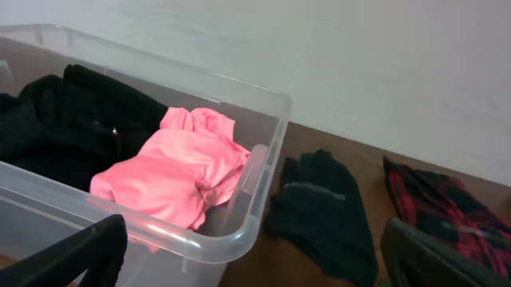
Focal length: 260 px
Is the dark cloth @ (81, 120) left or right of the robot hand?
left
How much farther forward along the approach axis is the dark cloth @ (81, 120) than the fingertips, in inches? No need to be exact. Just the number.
9
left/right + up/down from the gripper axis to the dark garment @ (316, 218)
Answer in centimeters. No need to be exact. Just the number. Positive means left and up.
-8, -14
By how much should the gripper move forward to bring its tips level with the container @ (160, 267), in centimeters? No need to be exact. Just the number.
7
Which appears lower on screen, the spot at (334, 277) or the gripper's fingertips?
the spot at (334, 277)
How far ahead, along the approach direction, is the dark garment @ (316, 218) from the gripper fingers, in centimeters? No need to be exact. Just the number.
17
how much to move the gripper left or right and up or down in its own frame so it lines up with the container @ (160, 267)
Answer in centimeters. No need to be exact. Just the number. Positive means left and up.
+7, -10
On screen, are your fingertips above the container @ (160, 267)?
yes
